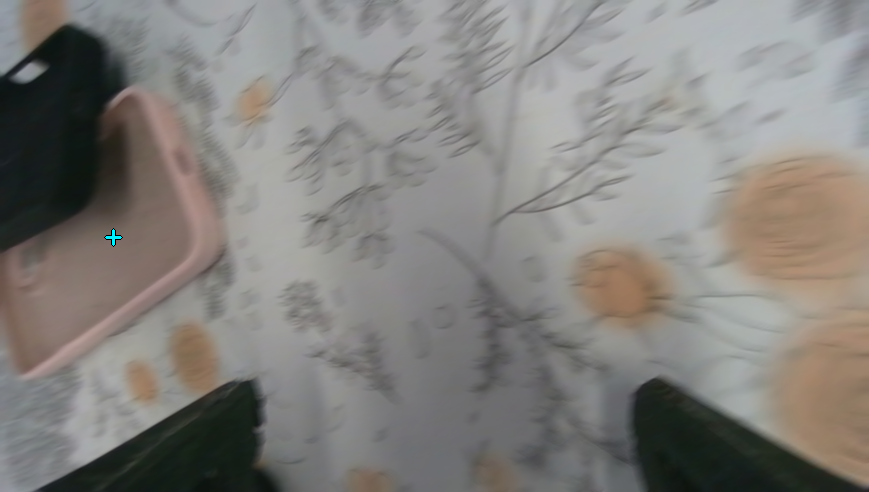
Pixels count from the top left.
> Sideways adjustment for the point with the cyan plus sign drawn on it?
left by 145 mm
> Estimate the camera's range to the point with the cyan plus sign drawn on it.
193 mm
